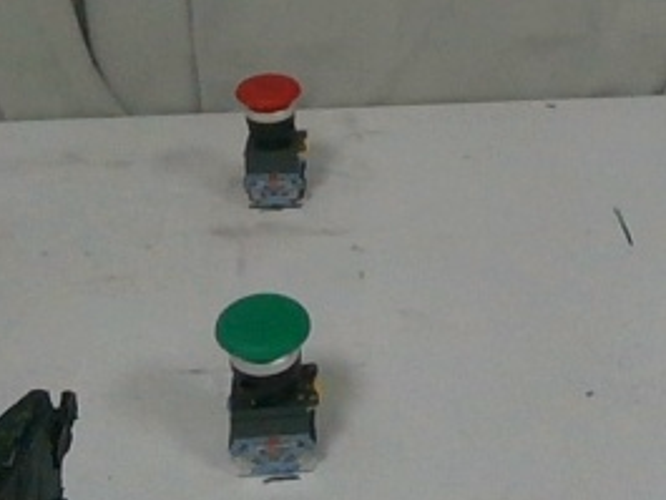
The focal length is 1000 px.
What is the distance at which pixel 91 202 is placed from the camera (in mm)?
626

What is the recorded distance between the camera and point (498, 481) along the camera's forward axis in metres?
0.434

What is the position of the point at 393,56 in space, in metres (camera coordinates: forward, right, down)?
(0.674, 0.041, -0.132)

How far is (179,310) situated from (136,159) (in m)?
0.165

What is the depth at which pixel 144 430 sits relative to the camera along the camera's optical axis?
46.7 centimetres

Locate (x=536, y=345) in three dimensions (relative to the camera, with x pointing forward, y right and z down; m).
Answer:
(0.502, 0.101, 0.047)

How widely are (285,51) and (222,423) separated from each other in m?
0.295

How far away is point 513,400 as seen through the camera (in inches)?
18.58

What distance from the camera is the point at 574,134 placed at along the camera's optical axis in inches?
26.39

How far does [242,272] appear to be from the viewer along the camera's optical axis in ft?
1.836

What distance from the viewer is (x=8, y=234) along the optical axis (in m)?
0.599

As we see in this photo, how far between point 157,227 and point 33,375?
0.431ft

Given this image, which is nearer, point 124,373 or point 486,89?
point 124,373

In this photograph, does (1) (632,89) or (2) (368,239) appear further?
(1) (632,89)

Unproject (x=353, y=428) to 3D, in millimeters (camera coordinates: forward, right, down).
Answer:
(463, 9, 80)

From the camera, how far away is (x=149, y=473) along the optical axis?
446 mm

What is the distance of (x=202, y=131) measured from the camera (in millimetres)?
692

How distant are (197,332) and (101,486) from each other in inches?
4.12

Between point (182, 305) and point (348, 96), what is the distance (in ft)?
0.743

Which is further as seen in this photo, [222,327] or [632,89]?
[632,89]

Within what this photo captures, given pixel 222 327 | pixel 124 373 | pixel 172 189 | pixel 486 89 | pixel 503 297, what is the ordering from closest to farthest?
1. pixel 222 327
2. pixel 124 373
3. pixel 503 297
4. pixel 172 189
5. pixel 486 89

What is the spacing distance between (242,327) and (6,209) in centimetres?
27.8

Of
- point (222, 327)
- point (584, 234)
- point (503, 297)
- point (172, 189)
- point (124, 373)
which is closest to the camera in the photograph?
point (222, 327)
